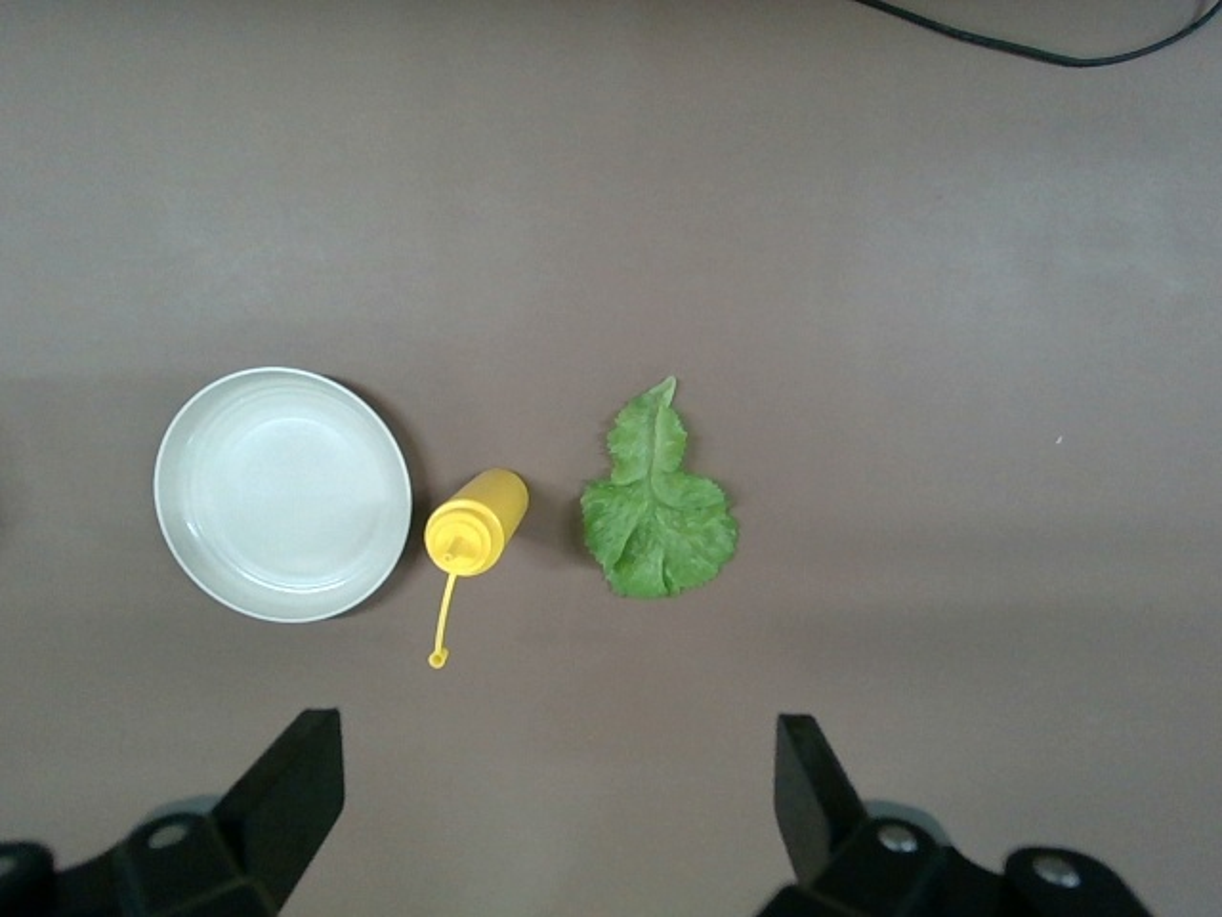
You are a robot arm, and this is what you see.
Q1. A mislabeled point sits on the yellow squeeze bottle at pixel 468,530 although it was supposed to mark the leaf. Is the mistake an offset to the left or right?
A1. left

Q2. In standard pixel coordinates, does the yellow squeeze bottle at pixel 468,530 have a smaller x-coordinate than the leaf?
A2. yes

